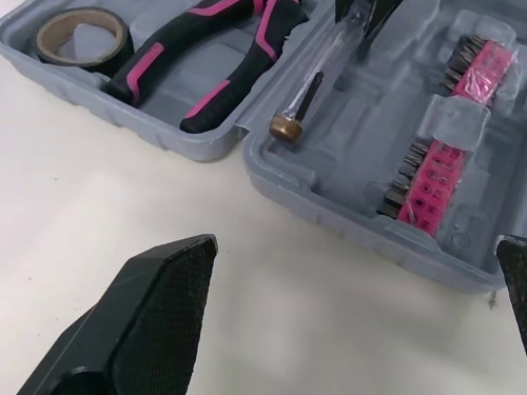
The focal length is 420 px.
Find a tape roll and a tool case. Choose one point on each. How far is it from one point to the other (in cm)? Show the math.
Tape roll: at (59, 27), depth ≈ 19.7 cm
Tool case: at (387, 103), depth ≈ 19.9 cm
Gap in the image plane ≈ 16.2 cm
Depth gap = 19.9 − 19.7 = 0.2 cm
Straight-line distance = √(gap in the image plane² + depth gap²) = √(16.2² + 0.2²) = 16.2 cm
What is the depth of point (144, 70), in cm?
18.3
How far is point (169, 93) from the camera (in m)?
0.189
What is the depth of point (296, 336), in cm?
15.1
